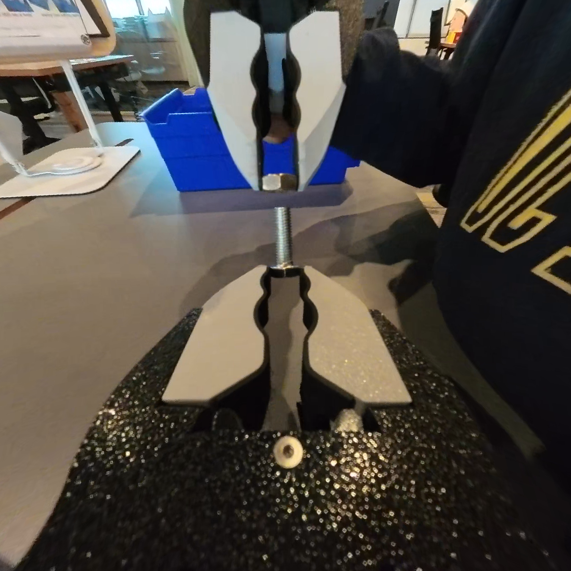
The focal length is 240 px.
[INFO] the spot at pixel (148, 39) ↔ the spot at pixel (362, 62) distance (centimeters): 670.6
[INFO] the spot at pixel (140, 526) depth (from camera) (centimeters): 4.0
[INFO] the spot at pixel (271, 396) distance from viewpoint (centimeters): 16.5
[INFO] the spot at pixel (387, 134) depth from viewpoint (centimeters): 23.8
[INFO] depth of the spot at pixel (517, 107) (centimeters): 13.6
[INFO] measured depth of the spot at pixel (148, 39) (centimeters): 449.4
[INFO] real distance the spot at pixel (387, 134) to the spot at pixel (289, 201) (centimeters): 15.6
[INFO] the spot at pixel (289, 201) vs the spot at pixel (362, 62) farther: spot at pixel (289, 201)
